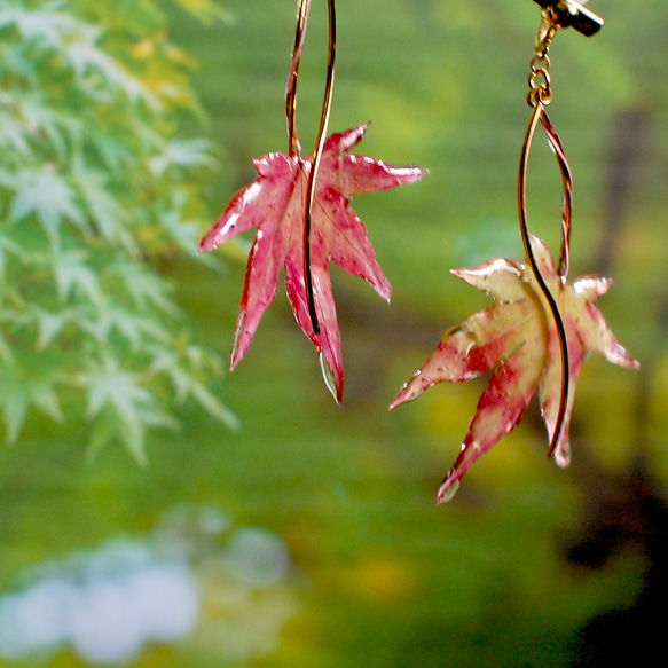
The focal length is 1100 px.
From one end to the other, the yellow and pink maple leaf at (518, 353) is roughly 3 centimetres.
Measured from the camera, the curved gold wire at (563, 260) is 13 centimetres away.
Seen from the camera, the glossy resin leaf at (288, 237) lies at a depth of 13 centimetres.
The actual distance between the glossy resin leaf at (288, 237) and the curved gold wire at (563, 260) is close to 3 centimetres.
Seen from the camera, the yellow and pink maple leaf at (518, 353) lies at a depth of 13 centimetres.
